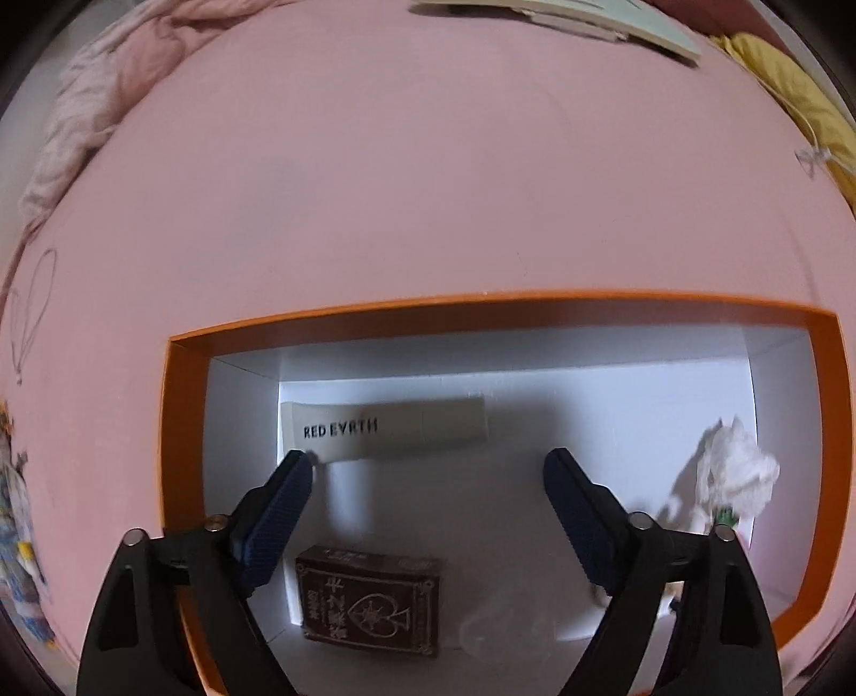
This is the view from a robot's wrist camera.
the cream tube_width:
19 mm.
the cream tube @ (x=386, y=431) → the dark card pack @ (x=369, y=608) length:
68 mm.
